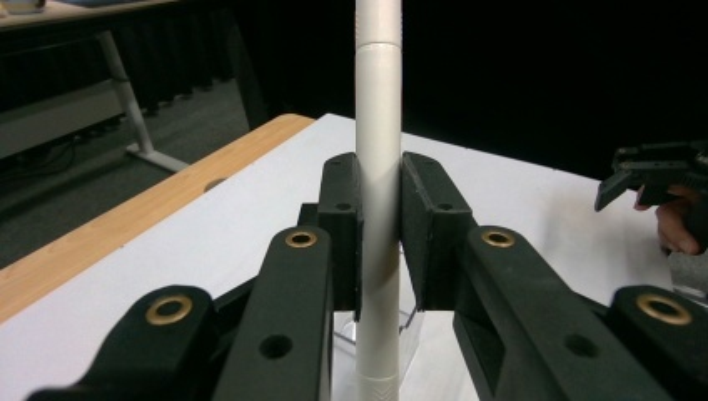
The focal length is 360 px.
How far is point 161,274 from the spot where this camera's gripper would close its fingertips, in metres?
0.324

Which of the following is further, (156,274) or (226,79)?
(226,79)

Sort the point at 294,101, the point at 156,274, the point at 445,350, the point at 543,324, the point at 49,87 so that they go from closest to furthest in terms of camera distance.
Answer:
the point at 543,324
the point at 445,350
the point at 156,274
the point at 294,101
the point at 49,87

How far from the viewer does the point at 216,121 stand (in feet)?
7.094

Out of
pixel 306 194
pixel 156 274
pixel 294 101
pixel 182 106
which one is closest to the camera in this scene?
pixel 156 274

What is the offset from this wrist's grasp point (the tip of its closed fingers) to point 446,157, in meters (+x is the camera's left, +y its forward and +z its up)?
(-0.127, 0.424, 0.065)

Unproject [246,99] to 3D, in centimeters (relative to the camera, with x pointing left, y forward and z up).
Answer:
(44.9, 150.7, 42.2)

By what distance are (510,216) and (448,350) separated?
201 mm

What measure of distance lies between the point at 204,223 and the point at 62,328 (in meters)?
0.158

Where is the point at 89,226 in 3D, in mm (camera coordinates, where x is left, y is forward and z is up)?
(322, 437, -31)

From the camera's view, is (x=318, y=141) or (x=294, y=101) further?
(x=294, y=101)

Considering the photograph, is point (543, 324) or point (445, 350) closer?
point (543, 324)

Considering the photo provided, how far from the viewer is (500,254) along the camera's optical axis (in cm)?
7.0

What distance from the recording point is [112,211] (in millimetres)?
461

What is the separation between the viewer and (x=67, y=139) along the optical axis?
6.290 feet

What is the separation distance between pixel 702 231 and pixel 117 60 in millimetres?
1859

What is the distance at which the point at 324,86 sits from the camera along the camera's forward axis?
3.194ft

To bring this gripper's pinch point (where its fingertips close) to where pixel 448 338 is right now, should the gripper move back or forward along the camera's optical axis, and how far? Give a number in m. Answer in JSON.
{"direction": "forward", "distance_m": 0.193}

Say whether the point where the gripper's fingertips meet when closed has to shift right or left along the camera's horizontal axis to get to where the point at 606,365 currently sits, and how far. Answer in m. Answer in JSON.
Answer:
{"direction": "right", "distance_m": 0.023}

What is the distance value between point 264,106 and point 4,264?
3.511ft

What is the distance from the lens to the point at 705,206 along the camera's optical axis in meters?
0.319

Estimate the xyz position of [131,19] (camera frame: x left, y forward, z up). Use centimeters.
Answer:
(65.0, 104.6, 52.9)

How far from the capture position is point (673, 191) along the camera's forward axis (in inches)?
12.68

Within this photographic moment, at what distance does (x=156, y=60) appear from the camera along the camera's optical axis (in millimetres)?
2176

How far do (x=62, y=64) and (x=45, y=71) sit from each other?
0.078 metres

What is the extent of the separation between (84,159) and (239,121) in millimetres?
808

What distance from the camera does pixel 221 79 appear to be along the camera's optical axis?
2.662m
